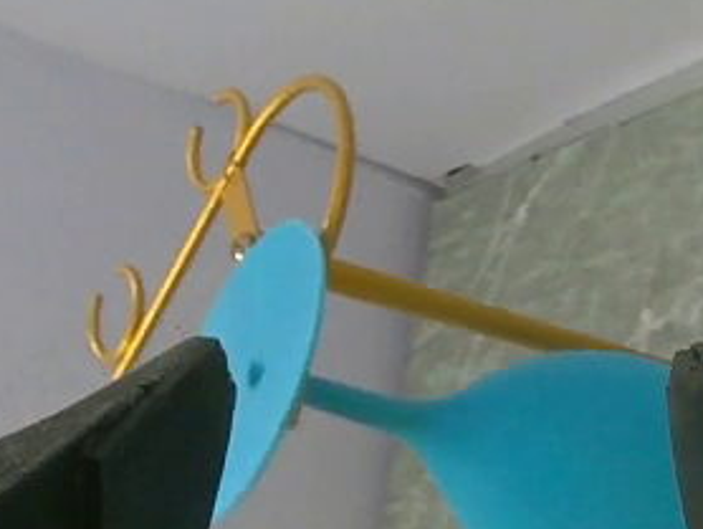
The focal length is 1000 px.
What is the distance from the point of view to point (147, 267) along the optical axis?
0.784 m

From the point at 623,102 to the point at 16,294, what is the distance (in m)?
0.451

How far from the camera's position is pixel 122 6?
0.717 m

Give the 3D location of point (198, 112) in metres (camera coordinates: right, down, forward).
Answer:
(-0.122, -0.124, 0.828)

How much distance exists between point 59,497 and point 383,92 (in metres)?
0.704

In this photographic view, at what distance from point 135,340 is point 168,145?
1.594ft

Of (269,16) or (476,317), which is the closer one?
(476,317)

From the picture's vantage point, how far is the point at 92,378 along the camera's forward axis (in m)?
0.749

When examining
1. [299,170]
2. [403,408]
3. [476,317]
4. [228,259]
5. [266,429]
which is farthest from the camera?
[299,170]

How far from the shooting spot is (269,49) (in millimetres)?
745

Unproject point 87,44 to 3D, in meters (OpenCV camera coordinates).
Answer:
(-0.197, -0.167, 0.778)

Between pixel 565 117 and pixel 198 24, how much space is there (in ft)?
0.922

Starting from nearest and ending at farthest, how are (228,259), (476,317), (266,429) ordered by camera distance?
(266,429) → (476,317) → (228,259)

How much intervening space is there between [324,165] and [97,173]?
0.199 meters

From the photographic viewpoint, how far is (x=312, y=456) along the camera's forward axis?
0.817 m

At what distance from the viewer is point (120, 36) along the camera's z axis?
0.758 meters

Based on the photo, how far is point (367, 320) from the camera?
0.867 meters

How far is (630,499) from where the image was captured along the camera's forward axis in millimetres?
255

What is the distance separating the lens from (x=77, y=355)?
2.452 ft

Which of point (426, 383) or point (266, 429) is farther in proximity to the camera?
point (426, 383)

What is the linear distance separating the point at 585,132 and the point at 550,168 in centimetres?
4.1

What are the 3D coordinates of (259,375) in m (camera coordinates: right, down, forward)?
(-0.021, 0.027, 0.245)
